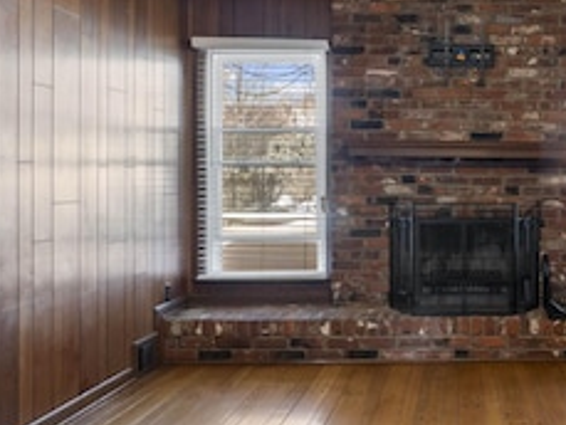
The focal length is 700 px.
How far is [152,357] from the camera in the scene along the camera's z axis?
4781mm

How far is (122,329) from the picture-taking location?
4492 mm

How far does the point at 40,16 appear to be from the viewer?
12.0 ft

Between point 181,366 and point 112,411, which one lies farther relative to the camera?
point 181,366

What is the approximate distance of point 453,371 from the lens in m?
4.24

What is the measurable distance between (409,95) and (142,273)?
80.8 inches

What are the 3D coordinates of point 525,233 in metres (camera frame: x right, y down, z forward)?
(1.66, 0.15, 4.59)

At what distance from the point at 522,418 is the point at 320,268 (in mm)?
2142

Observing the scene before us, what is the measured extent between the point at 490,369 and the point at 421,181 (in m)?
1.38

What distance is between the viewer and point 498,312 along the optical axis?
4.55m

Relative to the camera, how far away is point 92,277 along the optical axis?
4.16 metres

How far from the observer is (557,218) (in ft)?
15.1

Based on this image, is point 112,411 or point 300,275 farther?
point 300,275

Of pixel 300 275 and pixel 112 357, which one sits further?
pixel 300 275

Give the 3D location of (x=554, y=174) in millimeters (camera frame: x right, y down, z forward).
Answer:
(1885, -264, 4588)

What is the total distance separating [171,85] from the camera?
5.01m

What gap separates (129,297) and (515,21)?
3039 mm

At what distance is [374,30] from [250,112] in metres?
1.08

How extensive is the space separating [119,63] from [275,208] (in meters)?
1.50

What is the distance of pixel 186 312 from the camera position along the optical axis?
5011 millimetres

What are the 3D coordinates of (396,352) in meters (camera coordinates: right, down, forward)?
(0.76, 0.90, 4.54)
